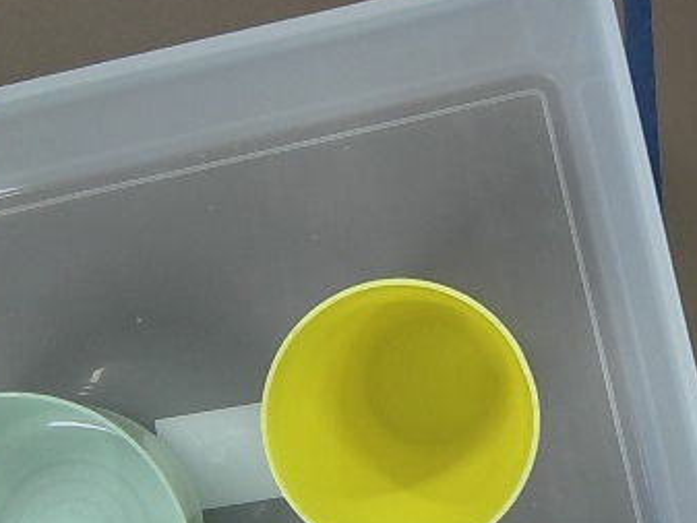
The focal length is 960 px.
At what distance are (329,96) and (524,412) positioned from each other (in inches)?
5.11

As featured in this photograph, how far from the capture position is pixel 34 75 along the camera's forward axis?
37.2 cm

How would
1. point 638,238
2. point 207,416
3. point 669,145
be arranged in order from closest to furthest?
point 638,238 < point 669,145 < point 207,416

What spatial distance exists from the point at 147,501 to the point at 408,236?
0.437 feet

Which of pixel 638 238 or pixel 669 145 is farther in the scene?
pixel 669 145

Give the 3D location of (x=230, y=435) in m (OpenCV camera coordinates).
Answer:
(-0.042, 0.062, 0.358)

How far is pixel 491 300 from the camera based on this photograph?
13.48 inches

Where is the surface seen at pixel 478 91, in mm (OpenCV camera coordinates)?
(47, -61, 342)

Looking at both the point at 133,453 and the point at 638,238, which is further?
the point at 133,453

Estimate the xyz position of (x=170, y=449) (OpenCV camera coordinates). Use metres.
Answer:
(-0.063, 0.068, 0.361)

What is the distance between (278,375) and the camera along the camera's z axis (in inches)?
10.96

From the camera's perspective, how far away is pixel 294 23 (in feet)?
0.831

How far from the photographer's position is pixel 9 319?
0.372 meters

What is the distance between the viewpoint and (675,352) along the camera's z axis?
0.235 m

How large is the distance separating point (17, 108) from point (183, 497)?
14.1cm

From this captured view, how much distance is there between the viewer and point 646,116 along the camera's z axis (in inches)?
13.15

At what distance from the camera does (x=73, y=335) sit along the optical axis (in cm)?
36.8

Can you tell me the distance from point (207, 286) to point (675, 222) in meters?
0.170

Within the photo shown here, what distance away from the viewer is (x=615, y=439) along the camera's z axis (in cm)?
33.4

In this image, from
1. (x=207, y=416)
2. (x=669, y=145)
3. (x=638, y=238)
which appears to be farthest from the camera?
(x=207, y=416)

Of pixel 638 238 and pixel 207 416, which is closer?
pixel 638 238

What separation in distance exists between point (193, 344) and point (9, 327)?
6.9cm

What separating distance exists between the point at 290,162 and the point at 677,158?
0.140 meters
